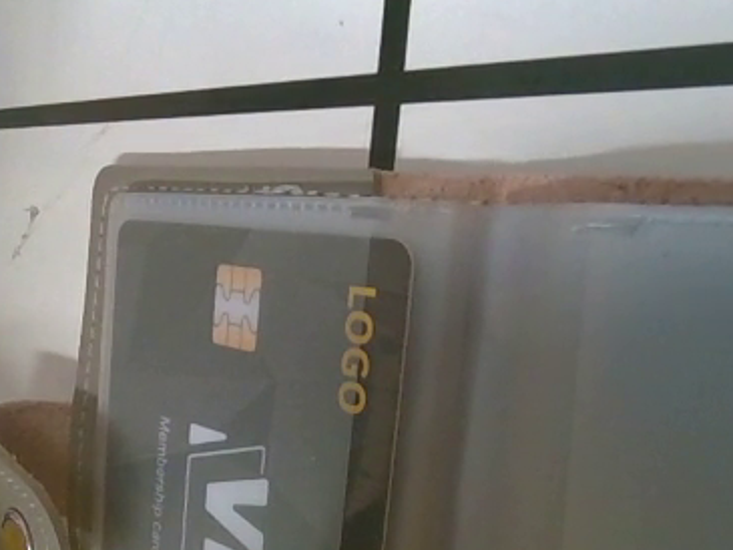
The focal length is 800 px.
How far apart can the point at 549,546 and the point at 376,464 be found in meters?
0.022

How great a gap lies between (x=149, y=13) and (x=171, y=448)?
2.75 inches

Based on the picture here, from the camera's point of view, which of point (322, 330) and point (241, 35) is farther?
point (241, 35)

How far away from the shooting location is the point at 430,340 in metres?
0.087

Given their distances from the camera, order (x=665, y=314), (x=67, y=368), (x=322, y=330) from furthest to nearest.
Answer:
(x=67, y=368), (x=322, y=330), (x=665, y=314)

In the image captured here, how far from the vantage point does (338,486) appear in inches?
3.68

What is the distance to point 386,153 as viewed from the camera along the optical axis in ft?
0.334

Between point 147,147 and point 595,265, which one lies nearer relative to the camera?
point 595,265

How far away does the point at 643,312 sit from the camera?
7.5 cm

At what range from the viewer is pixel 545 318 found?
80mm

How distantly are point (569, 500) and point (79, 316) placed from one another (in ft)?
0.313

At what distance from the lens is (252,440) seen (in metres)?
0.102

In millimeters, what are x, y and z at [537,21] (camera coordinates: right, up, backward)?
(18, 27, -91)

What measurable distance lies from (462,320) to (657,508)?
1.04 inches

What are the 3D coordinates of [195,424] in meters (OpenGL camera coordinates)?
(-0.024, -0.021, -0.108)

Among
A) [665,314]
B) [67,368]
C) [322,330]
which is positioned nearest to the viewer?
[665,314]

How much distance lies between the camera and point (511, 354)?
0.269 ft

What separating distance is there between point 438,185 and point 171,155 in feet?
0.162

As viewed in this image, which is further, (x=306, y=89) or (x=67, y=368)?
(x=67, y=368)

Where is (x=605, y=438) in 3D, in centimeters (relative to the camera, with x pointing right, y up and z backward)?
(2.2, -1.5, -7.6)

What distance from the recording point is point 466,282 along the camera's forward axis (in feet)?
0.281

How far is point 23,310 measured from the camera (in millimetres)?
149

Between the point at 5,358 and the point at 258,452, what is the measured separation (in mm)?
79
